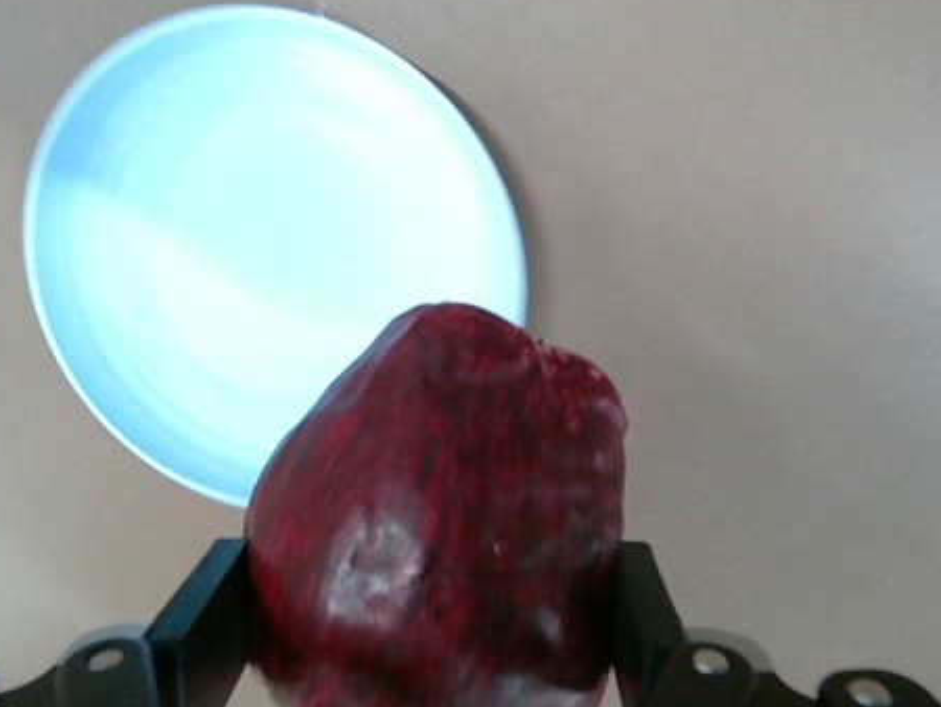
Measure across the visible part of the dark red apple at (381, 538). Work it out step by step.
True size ~ 6.5 cm
Edge pixels: (245, 526), (613, 561)
Size in the image = sqrt((613 - 245)**2 + (561 - 526)**2) = 370 px
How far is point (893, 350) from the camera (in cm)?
31.0
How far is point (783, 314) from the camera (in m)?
0.313
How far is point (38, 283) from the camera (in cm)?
31.9
